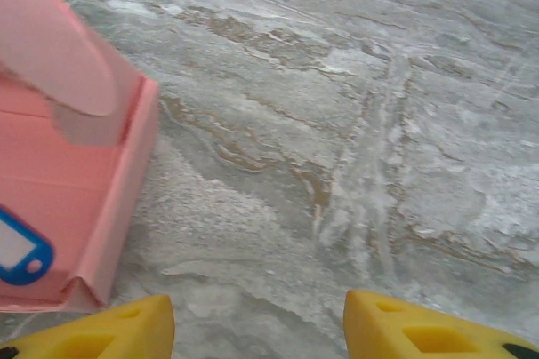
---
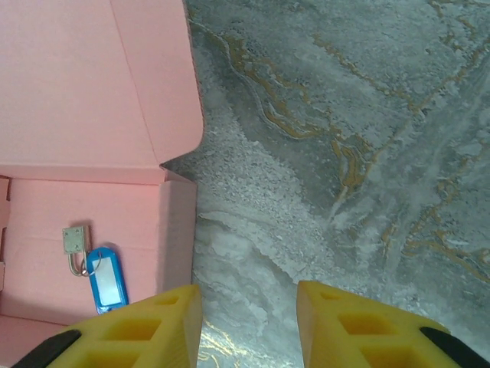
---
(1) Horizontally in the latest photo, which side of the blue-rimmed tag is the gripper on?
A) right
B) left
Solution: A)
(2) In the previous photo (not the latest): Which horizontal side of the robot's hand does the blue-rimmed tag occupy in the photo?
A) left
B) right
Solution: A)
